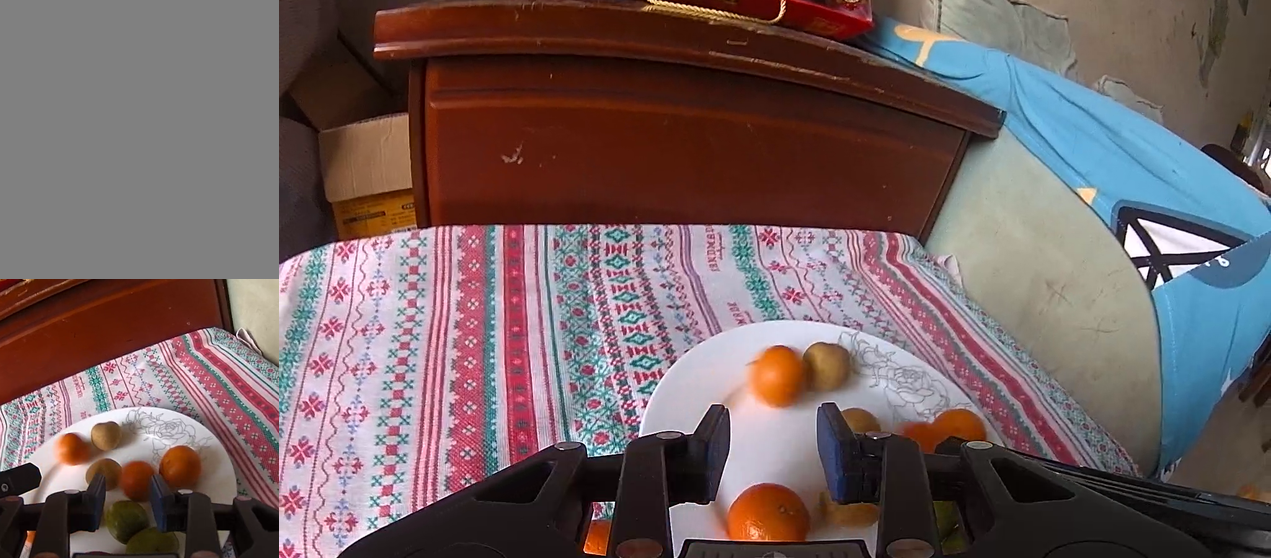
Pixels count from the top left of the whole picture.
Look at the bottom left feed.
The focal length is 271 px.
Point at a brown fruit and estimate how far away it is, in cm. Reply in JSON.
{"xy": [106, 436], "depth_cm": 24.8}
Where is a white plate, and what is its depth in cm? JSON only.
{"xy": [205, 434], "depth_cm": 22.3}
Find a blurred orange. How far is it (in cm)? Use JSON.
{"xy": [71, 449], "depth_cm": 24.0}
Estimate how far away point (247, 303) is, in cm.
31.1
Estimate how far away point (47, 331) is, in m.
0.328
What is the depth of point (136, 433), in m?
0.260
